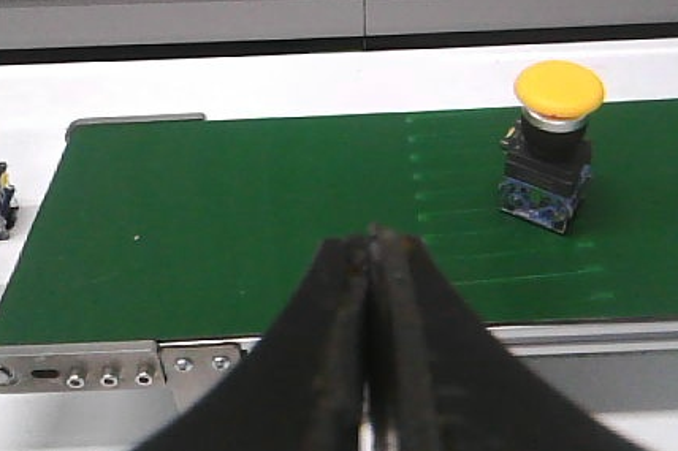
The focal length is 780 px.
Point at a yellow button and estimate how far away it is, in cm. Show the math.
Pixel: (555, 89)
Edge pixels: (515, 89), (604, 89)
Span in pixels = 604 - 515 = 89 px
Physical span ≈ 3.9 cm
Depth = focal length × physical span / span in pixels = 780 × 3.9 / 89 = 34.2 cm
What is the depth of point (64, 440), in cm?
37.2
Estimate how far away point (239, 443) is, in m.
0.06
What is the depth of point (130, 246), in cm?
37.5
